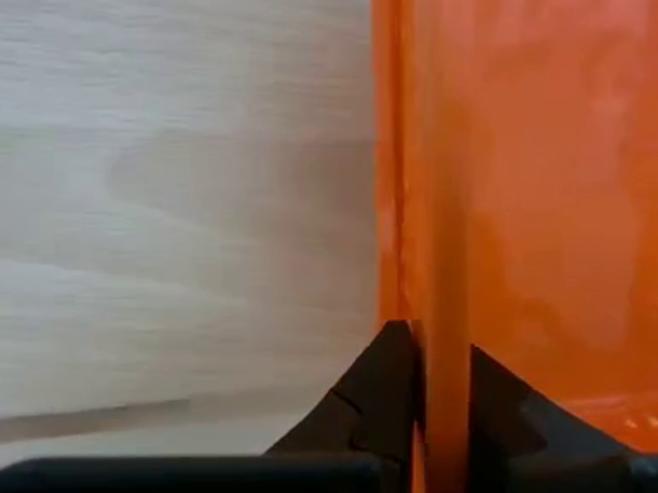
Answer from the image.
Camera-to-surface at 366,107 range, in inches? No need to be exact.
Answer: 7 inches
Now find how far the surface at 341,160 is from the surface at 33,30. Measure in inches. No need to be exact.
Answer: 3 inches
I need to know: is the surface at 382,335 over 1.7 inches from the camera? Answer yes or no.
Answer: yes
